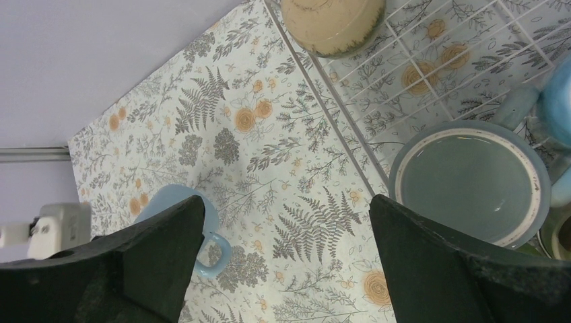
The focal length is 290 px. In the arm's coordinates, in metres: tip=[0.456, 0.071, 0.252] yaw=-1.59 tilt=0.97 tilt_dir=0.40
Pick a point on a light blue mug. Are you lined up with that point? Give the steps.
Light blue mug: at (207, 272)
Spot straight below the gripper: (391, 175)
Gap right in the picture ~ -0.220 m
Gap up in the picture ~ -0.131 m
Picture right, in the arm's axes = (cos(yaw), sin(yaw)) = (cos(-1.59), sin(-1.59)) = (-0.019, -1.000)
Picture up, in the arm's axes = (-sin(yaw), cos(yaw)) = (1.000, -0.019)
Move = gap right * picture right + gap up * picture up = -0.220 * (-0.019, -1.000) + (-0.131) * (1.000, -0.019) = (-0.127, 0.222) m
New position = tip + move = (0.456, 0.071) + (-0.127, 0.222) = (0.329, 0.293) m
Distance to move = sqrt((-0.127)**2 + 0.222**2) = 0.256 m
Lined up (within 0.02 m)? 0.256 >= 0.02, so no
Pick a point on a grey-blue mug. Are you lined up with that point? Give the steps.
Grey-blue mug: at (468, 178)
Spot straight below the gripper: (391, 175)
Gap right in the picture ~ 0.080 m
Gap up in the picture ~ 0.006 m
Picture right, in the arm's axes = (cos(yaw), sin(yaw)) = (cos(-1.59), sin(-1.59)) = (-0.019, -1.000)
Picture up, in the arm's axes = (-sin(yaw), cos(yaw)) = (1.000, -0.019)
Move = gap right * picture right + gap up * picture up = 0.080 * (-0.019, -1.000) + 0.006 * (1.000, -0.019) = (0.004, -0.080) m
New position = tip + move = (0.456, 0.071) + (0.004, -0.080) = (0.460, -0.009) m
Distance to move = sqrt(0.004**2 + (-0.080)**2) = 0.080 m
Lined up (within 0.02 m)? 0.080 >= 0.02, so no
